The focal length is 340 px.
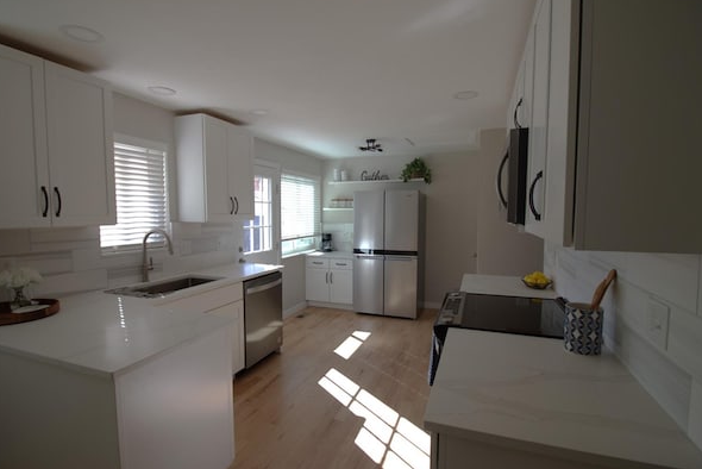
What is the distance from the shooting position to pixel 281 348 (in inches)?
139

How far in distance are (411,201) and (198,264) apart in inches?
107

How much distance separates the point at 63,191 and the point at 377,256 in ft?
11.2

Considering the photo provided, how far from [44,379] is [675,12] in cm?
217

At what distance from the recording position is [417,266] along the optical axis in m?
4.54

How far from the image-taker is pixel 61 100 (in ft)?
6.26

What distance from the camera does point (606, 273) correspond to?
1.26 m

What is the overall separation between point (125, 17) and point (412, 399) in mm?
2911

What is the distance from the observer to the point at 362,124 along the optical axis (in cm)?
336

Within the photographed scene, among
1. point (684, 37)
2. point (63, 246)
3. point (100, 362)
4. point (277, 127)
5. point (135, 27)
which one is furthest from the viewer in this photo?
point (277, 127)

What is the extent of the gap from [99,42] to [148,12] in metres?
0.49

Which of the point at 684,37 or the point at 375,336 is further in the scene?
the point at 375,336

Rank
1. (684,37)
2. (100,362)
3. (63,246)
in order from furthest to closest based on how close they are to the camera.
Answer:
1. (63,246)
2. (100,362)
3. (684,37)

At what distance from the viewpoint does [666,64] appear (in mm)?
700

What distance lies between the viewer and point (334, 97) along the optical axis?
2561 millimetres

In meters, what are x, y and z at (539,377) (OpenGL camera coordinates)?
(0.59, -0.45, -1.04)

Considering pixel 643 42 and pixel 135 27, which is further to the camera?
pixel 135 27

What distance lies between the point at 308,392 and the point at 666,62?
2753 mm

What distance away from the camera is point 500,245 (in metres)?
3.35

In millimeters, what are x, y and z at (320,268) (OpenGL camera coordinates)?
(-449, -506, -5029)

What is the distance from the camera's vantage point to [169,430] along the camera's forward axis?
54.5 inches

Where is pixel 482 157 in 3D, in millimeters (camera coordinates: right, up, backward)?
(1367, 795, -3510)

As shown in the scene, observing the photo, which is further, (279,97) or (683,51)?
(279,97)
